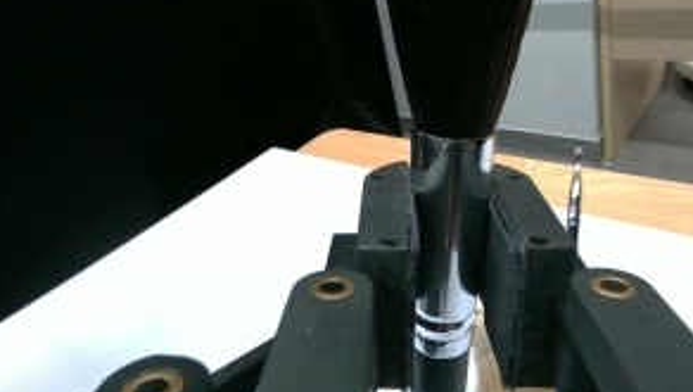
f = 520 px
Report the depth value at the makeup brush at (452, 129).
about 8.0 centimeters
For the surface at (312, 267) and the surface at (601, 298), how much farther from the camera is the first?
about 36.9 centimeters
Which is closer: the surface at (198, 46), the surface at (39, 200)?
the surface at (39, 200)
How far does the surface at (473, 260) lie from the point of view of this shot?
about 9.2 centimeters
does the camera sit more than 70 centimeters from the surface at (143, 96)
yep
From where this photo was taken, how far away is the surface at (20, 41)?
about 113.4 centimeters
